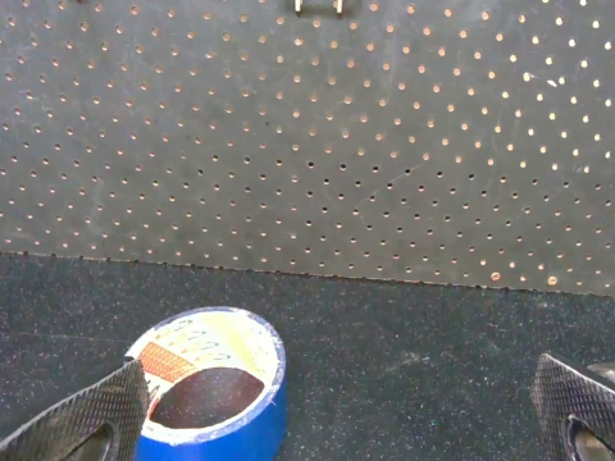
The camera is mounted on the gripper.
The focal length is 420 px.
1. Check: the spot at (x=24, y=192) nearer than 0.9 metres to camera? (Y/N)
Y.
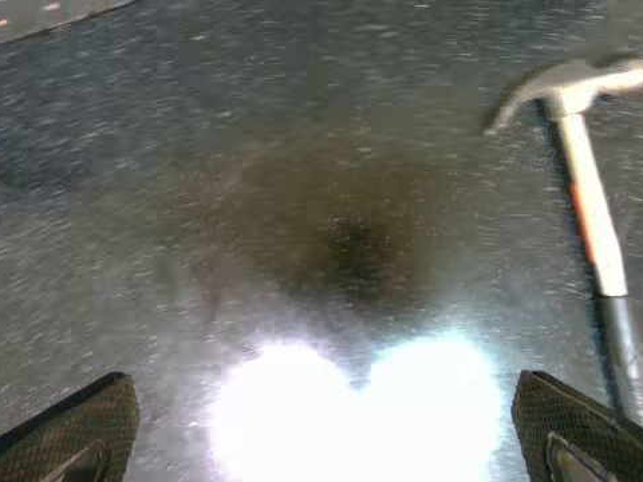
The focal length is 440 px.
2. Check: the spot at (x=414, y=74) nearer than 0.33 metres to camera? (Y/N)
Y.
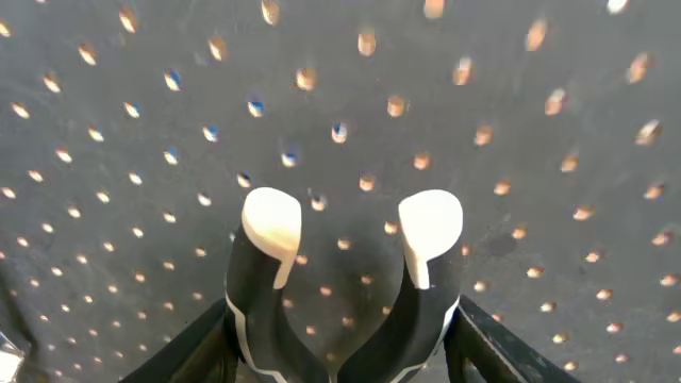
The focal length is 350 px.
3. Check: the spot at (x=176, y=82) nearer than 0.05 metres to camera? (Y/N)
N.
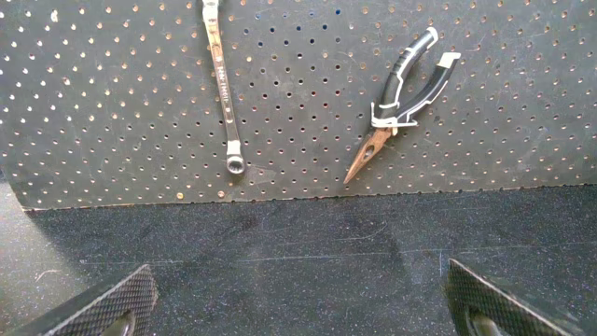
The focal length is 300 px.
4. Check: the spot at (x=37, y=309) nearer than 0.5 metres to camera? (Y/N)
Y.
